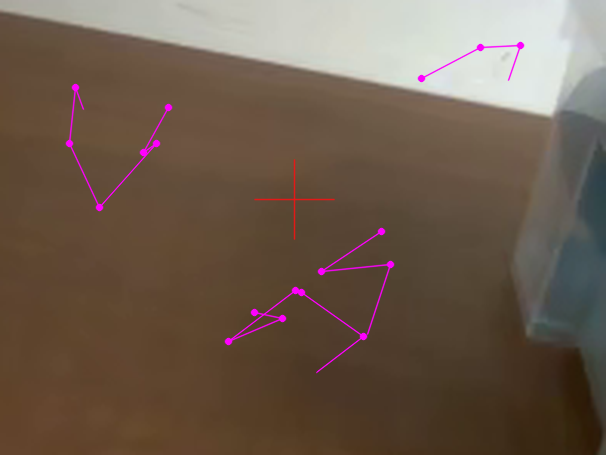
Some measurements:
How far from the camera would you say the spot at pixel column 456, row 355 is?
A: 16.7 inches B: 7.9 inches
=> A: 16.7 inches
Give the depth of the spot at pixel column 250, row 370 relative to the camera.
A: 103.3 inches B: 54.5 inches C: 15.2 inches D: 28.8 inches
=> C: 15.2 inches
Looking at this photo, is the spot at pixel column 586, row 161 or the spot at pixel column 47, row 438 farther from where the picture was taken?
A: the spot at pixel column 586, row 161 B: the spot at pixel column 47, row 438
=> A: the spot at pixel column 586, row 161
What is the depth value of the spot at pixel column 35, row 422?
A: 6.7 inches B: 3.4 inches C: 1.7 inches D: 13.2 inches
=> D: 13.2 inches
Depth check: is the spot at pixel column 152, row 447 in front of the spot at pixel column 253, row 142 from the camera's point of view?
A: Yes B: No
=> A: Yes
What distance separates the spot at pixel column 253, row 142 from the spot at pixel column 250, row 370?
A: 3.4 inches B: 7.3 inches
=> B: 7.3 inches
